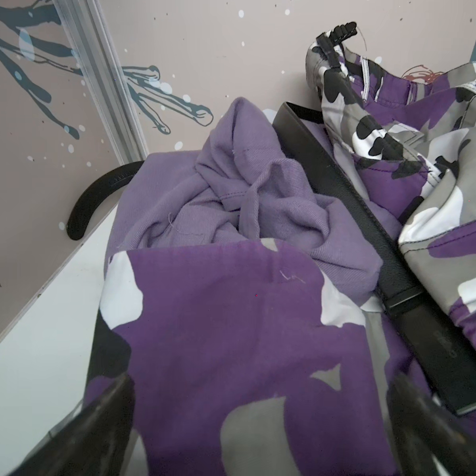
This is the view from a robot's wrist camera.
> which direction should the robot hand go, and how much, to face the lilac trousers at (250, 197) straight on
Roughly is fine. Reply in plain English.
Needs 1 centimeter to the left and 1 centimeter up to point at the lilac trousers at (250, 197).
> Camera view: the camo trousers at (210, 329) left or right of the gripper? Reply in plain English.
My answer: left.
> remaining gripper advance to the lilac trousers at (250, 197)? Roughly is fine. Reply in plain English.
15 centimeters.
